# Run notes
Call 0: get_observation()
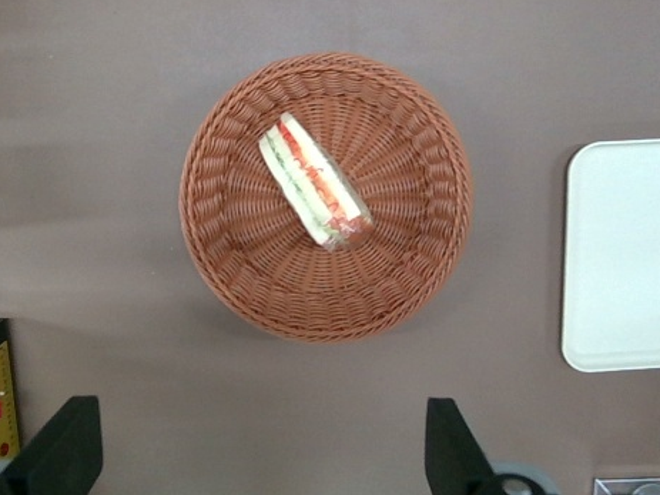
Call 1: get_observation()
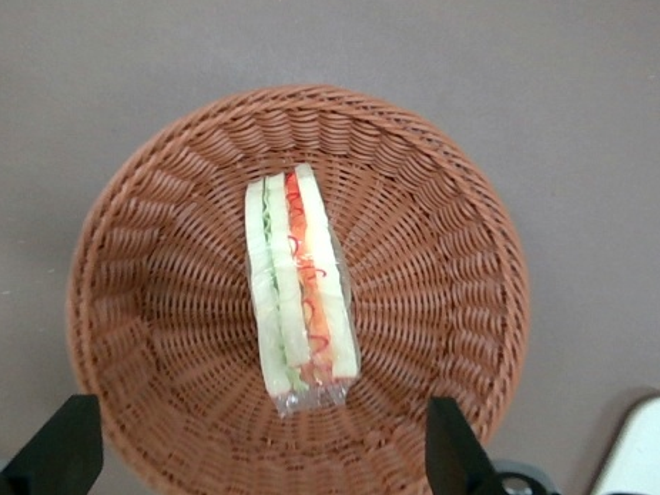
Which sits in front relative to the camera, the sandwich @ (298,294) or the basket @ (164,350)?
The sandwich
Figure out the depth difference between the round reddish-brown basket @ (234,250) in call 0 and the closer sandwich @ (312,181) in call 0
9.8 cm
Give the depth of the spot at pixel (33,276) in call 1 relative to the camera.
38.5 cm
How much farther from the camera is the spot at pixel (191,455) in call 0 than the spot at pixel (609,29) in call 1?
26.4 cm
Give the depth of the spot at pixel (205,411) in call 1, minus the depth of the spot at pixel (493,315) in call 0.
-25.1 cm
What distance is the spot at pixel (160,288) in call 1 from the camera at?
38.4 cm
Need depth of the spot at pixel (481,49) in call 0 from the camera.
58.2 cm
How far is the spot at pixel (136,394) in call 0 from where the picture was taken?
64.6 cm
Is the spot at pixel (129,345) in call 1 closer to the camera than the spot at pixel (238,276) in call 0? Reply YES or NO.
YES
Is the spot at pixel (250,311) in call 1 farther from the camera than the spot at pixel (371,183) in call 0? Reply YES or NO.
NO
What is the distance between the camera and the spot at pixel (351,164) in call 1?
38.7 cm
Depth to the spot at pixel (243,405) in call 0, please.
65.5 cm
